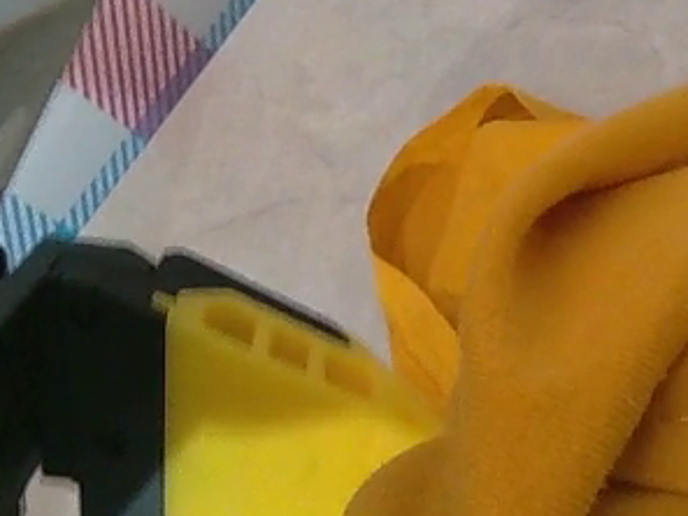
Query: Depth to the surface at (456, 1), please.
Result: 50.8 centimeters.
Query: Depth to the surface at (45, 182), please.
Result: 69.4 centimeters.
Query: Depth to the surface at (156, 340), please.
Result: 16.3 centimeters.
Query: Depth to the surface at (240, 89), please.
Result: 61.1 centimeters.
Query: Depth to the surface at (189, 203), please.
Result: 58.1 centimeters.
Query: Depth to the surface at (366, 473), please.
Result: 16.9 centimeters.
